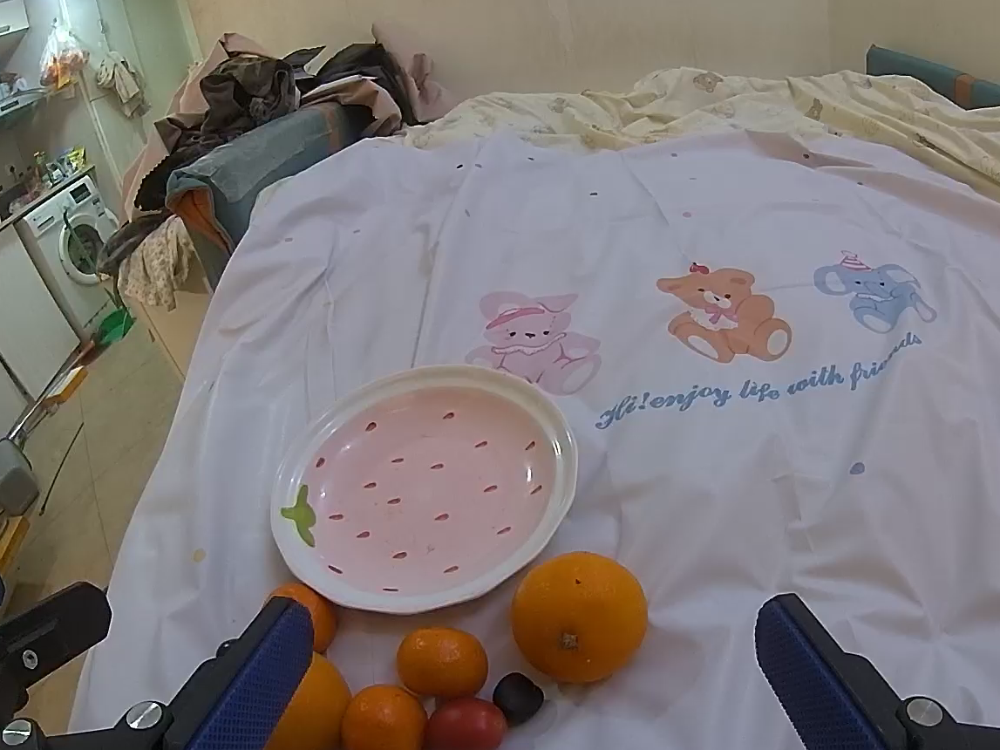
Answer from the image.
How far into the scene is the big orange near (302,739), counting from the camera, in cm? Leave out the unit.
20.1
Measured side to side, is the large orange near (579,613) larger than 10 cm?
Nope.
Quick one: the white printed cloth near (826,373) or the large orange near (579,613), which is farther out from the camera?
white printed cloth
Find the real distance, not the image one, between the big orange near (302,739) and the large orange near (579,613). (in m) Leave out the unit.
0.140
